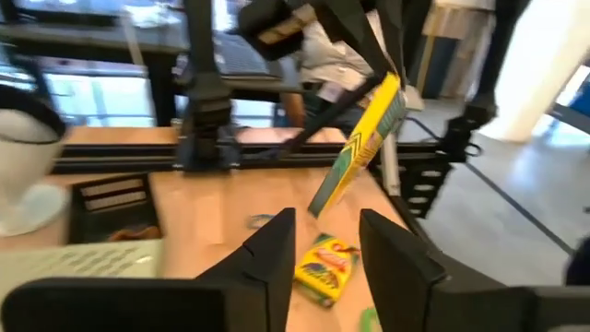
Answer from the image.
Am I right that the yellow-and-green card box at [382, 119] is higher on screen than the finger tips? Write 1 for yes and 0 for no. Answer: 1
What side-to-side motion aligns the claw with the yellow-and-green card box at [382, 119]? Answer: right 0.042 metres
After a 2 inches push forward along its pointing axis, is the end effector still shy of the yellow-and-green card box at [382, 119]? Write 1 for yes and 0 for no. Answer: 1
